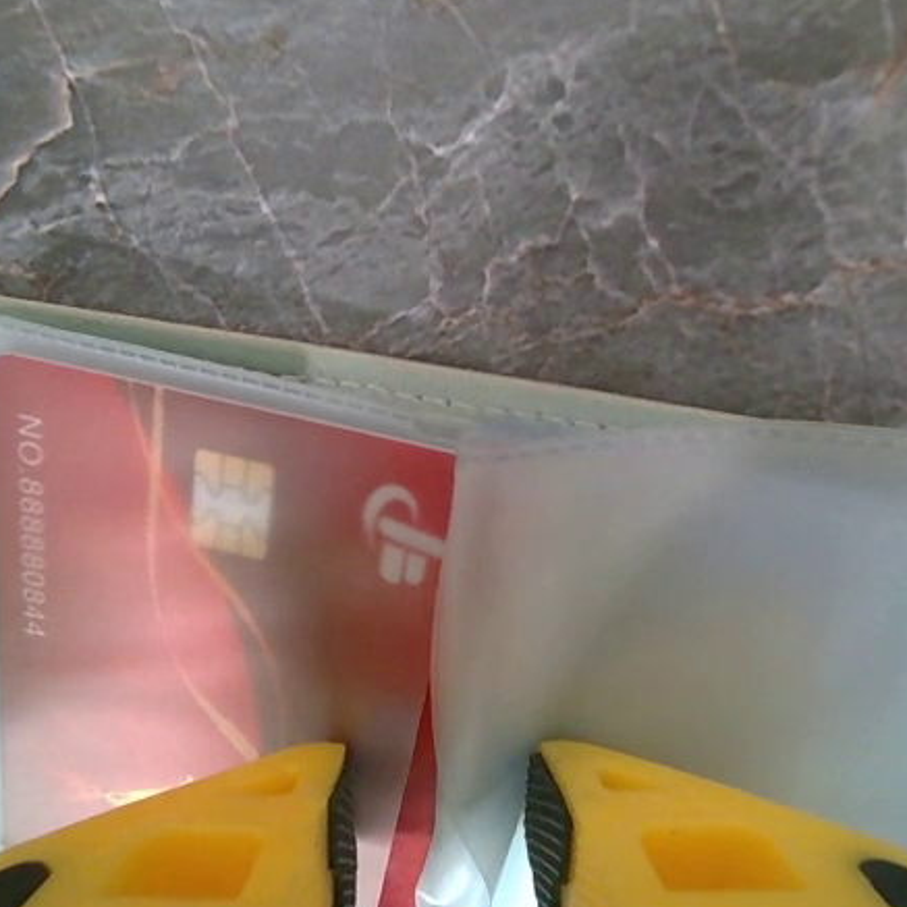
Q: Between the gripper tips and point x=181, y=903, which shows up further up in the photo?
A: the gripper tips
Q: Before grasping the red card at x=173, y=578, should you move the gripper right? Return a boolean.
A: false
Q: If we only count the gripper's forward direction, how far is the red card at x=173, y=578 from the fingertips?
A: 0.008 m
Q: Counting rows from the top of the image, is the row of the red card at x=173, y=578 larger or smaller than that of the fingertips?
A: smaller
